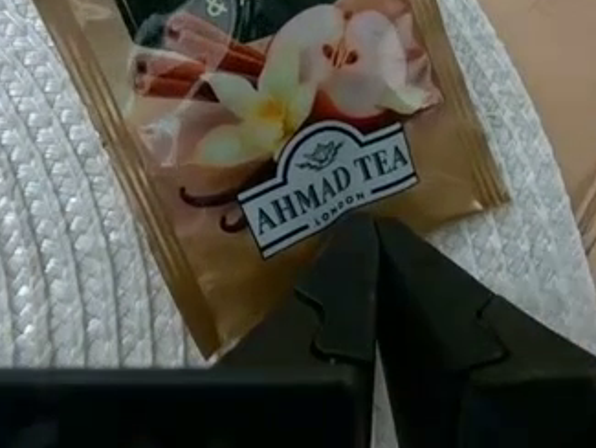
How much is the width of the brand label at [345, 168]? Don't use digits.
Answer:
Sixteen millimetres
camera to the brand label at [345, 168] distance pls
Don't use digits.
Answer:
One hundred eight millimetres
